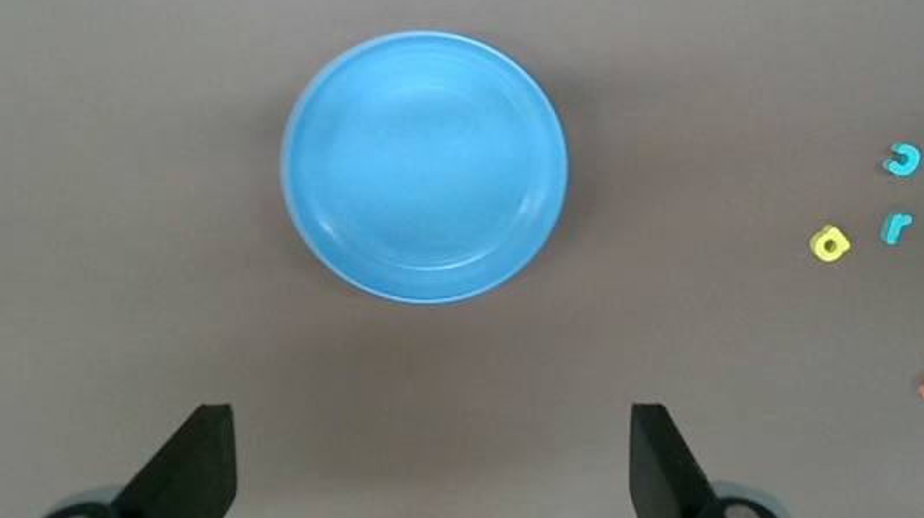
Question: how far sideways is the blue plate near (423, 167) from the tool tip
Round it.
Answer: Looks like 1 inch to the left.

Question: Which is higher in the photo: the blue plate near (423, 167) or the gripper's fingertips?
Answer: In the photo, the blue plate near (423, 167) appears higher than the gripper's fingertips.

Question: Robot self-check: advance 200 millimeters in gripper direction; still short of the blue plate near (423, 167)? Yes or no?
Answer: Yes

